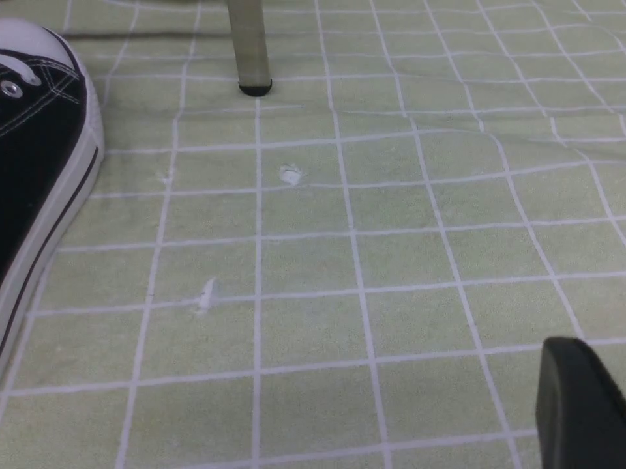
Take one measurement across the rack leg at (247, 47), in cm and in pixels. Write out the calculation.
Real span ≈ 2.1 cm
Opposite edges: (234, 49), (266, 45)
Span in pixels = √((266 − 234)² + (49 − 45)²) = 32 px
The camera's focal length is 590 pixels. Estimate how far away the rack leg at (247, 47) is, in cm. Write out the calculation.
Distance = focal length × real span ÷ span in pixels = 590 × 2.1 ÷ 32 = 38.7 cm
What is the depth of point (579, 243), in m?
0.305
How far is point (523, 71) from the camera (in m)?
0.457
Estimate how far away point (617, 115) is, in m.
0.412
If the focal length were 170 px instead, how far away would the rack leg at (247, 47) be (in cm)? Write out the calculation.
Distance = focal length × real span ÷ span in pixels = 170 × 2.1 ÷ 32 = 11.2 cm
